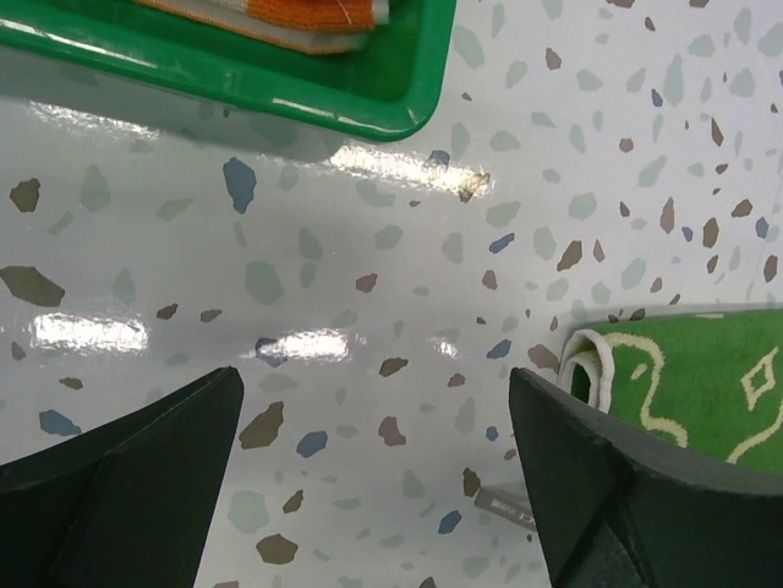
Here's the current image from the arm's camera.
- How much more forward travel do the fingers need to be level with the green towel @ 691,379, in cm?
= 7.6
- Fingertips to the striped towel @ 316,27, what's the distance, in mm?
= 124
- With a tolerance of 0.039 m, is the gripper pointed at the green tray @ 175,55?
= no
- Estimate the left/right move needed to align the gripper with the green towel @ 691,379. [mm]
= right by 190
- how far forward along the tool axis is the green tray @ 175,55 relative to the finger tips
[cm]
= 4.9
